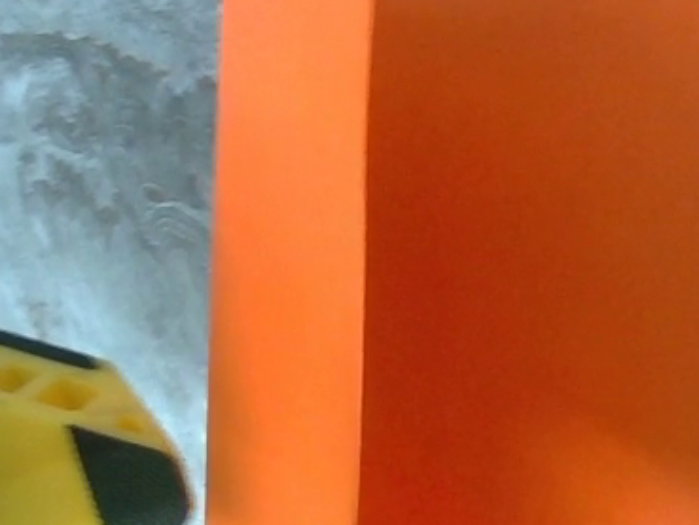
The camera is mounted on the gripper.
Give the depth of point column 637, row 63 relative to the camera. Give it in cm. 10.8 centimetres
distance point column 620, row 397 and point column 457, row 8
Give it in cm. 7.1 centimetres
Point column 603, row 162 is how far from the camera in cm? 11.1 centimetres
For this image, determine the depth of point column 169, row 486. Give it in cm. 13.4 centimetres
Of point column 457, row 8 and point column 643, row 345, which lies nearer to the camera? point column 643, row 345
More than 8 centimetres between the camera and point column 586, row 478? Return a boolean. true
